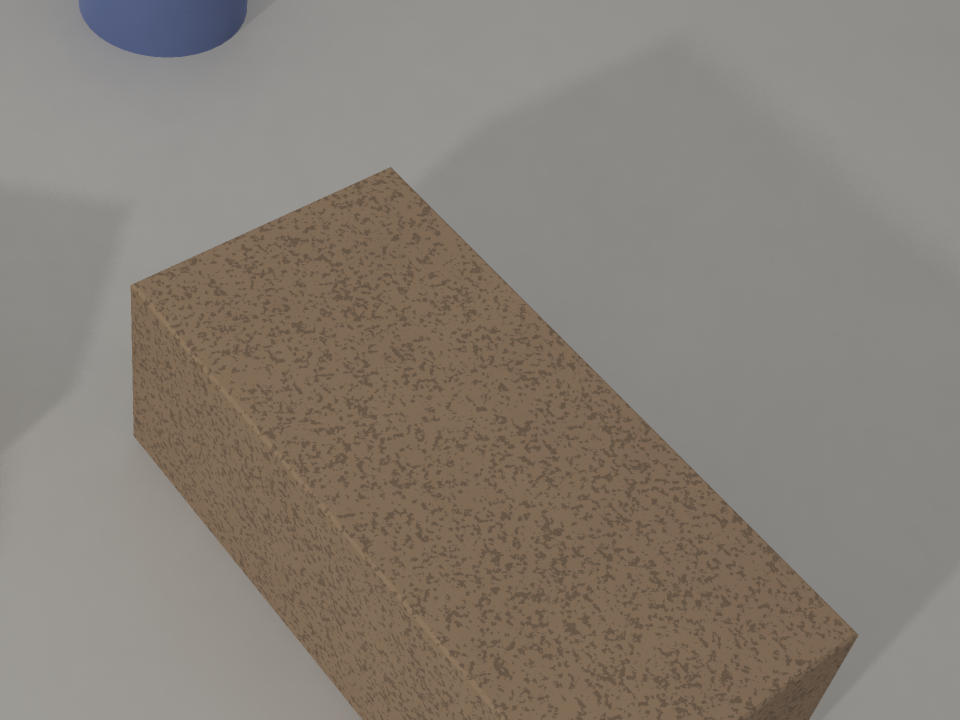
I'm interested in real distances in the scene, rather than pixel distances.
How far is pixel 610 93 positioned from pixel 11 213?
217 mm

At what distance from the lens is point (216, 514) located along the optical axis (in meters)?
0.479

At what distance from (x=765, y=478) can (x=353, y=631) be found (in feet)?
0.503

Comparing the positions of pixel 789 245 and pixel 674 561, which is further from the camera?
pixel 789 245

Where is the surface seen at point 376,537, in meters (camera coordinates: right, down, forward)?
(-0.025, 0.042, 0.416)

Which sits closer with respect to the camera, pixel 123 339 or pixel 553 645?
pixel 553 645

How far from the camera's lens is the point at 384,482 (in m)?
0.426

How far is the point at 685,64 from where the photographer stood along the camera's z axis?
2.132ft

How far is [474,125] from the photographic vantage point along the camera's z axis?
0.612 m

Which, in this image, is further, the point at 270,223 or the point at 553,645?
the point at 270,223

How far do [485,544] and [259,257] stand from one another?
0.106 meters

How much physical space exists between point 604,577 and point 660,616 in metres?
0.016

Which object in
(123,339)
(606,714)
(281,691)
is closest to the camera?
(606,714)

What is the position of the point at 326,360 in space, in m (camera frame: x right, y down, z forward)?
(-0.039, 0.000, 0.448)

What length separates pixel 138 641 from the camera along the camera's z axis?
46.4cm

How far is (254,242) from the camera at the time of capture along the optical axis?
47.1 cm

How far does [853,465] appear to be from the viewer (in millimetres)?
537

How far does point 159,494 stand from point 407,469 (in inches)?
3.88

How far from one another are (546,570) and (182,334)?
0.369 ft

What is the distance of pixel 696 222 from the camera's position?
0.597 meters

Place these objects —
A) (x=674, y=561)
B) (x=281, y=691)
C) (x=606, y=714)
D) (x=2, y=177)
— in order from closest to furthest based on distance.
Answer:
(x=606, y=714), (x=674, y=561), (x=281, y=691), (x=2, y=177)

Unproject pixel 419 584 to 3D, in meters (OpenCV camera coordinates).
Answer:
(-0.014, 0.053, 0.409)

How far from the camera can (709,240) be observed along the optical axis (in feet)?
1.942
